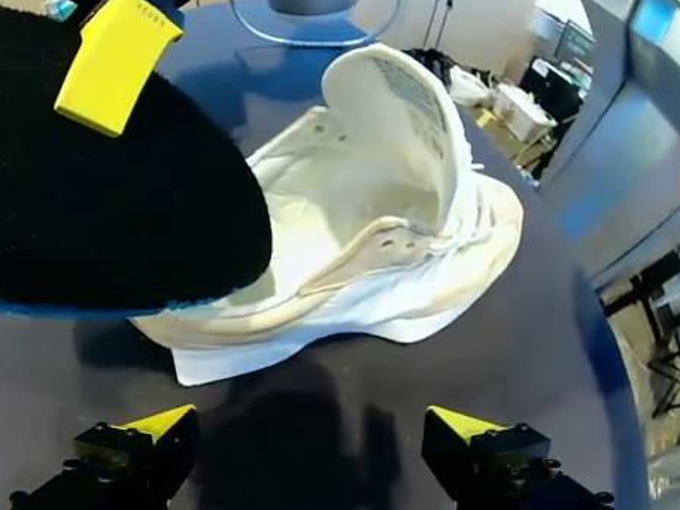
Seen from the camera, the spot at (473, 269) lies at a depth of nineteen centimetres.
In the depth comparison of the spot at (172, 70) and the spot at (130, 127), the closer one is the spot at (130, 127).
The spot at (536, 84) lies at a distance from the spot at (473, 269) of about two hundred forty-four centimetres.
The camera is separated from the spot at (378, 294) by fifteen centimetres.
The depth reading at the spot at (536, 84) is one hundred seventy-four centimetres.
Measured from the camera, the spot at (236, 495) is fourteen centimetres away.
